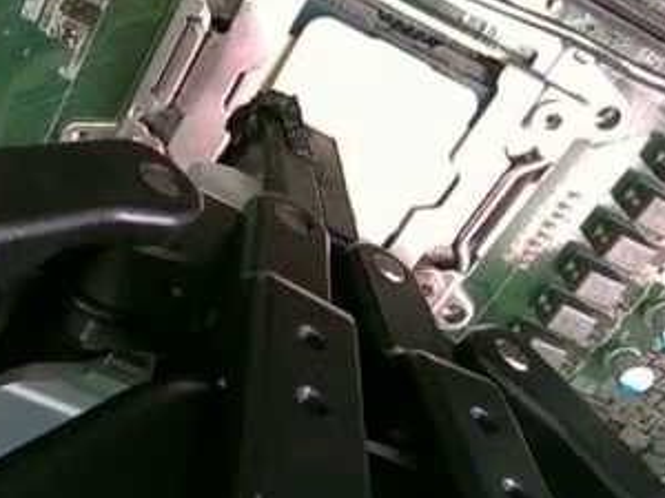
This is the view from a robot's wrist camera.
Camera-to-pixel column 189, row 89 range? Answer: I'd estimate 0.172 m.
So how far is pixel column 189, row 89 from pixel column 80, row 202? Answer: Estimated: 0.077 m.
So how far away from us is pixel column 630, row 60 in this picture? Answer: It's 0.184 m away.
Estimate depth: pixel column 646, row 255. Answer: Maybe 0.202 m.
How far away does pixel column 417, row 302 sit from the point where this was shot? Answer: 0.125 m or so.
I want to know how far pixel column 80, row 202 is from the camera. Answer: It's roughly 0.100 m from the lens.
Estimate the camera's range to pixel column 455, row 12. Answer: Pixel column 455, row 12 sits about 0.173 m away.
